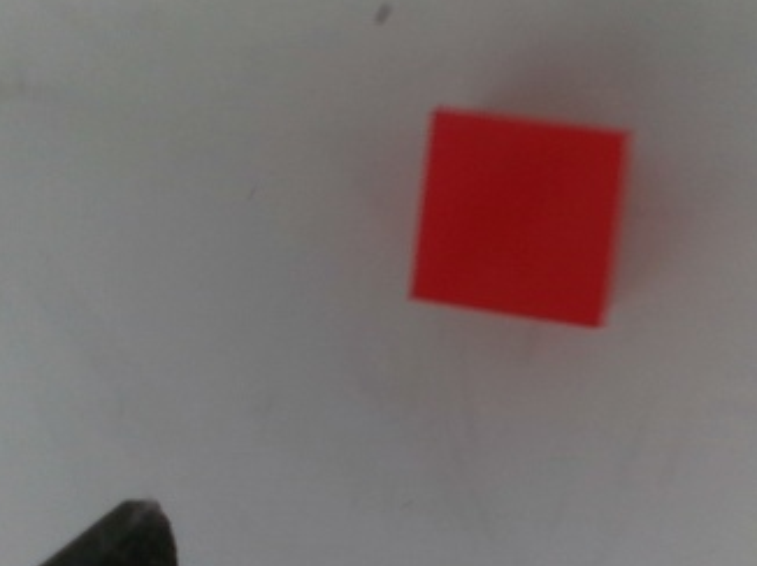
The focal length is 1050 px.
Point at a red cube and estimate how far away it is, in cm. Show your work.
Position in the image: (523, 212)
Opposite edges: (420, 202), (618, 231)
Apparent size = √((618 - 420)² + (231 - 202)²) = 200 px
Physical size ≈ 4.7 cm
Depth = focal length · physical size / apparent size = 1050 · 4.7 / 200 = 24.7 cm
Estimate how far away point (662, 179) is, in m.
0.30
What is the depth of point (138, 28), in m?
0.32
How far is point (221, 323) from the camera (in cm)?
32.0
